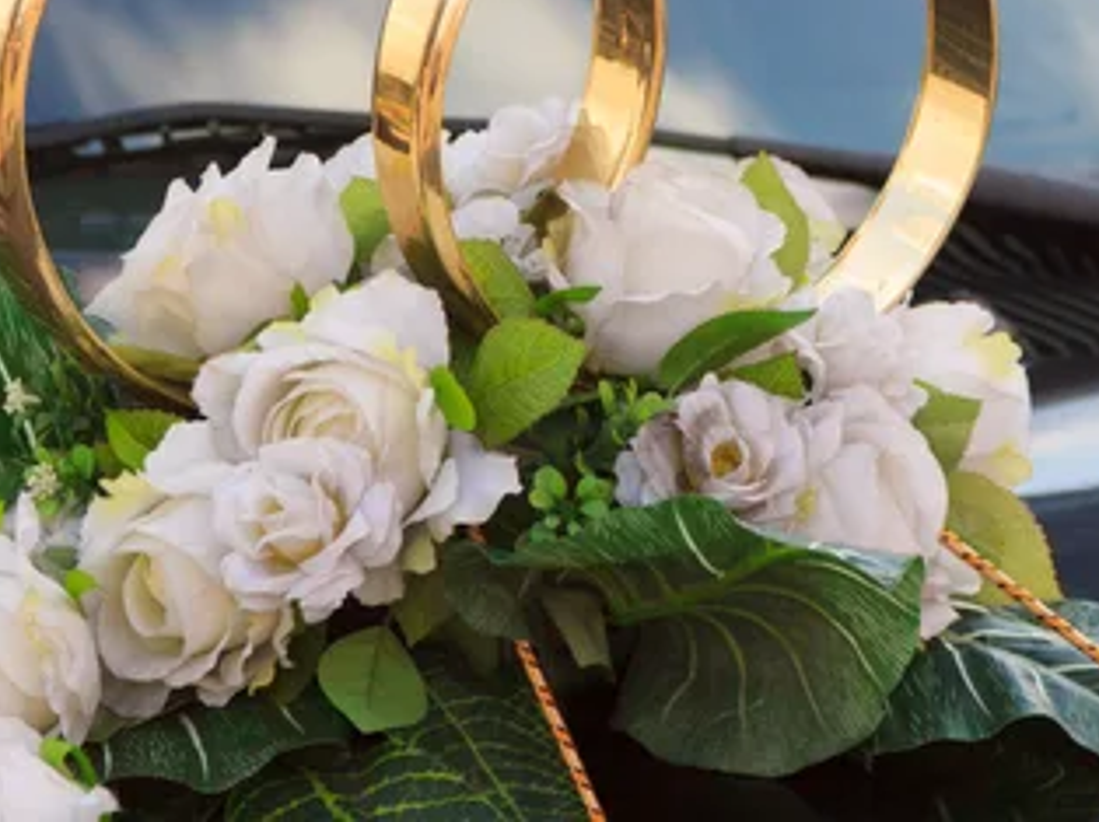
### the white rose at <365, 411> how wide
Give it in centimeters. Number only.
7.5

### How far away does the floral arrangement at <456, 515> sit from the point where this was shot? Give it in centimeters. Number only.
129.2

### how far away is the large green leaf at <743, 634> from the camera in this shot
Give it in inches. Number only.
52.1

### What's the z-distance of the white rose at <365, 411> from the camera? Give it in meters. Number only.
1.283

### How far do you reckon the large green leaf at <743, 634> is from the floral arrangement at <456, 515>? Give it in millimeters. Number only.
99

